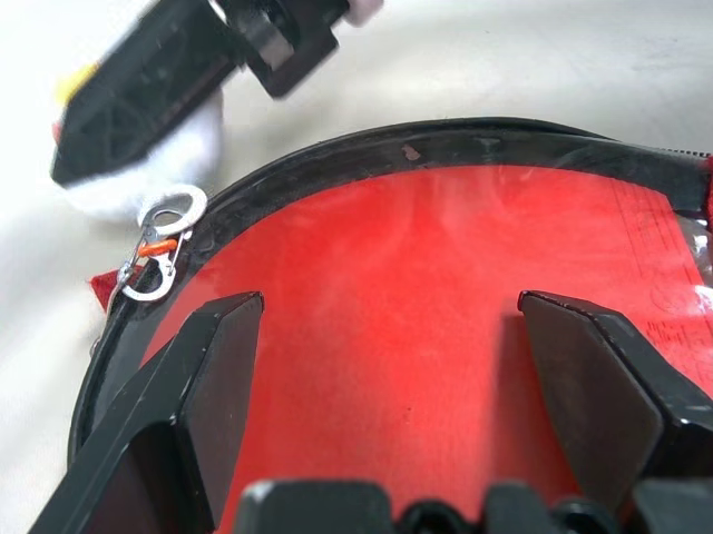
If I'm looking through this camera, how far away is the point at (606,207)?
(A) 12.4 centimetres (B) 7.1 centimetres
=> A
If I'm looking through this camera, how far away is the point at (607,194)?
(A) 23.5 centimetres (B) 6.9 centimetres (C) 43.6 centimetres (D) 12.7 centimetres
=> D
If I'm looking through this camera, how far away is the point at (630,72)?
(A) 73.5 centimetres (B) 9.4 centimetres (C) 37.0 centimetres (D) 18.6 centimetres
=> D
